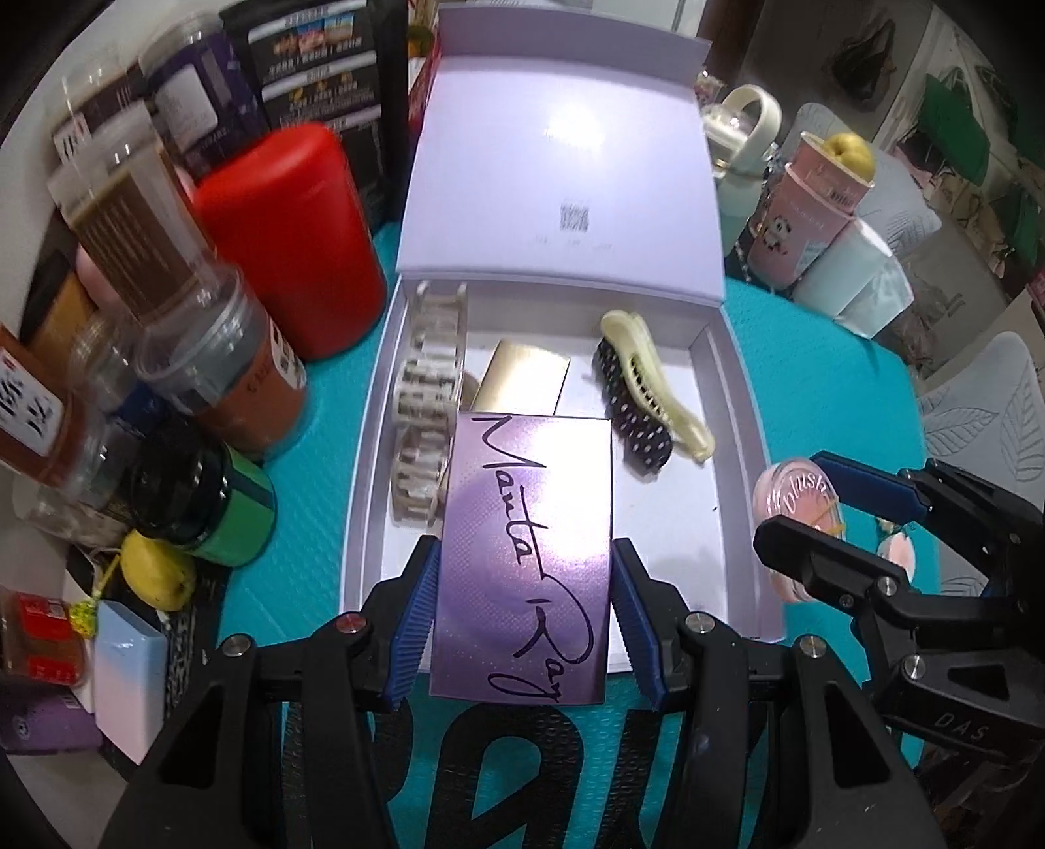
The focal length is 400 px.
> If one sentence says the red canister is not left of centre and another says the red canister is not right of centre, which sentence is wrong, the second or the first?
the first
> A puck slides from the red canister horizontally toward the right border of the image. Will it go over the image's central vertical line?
yes
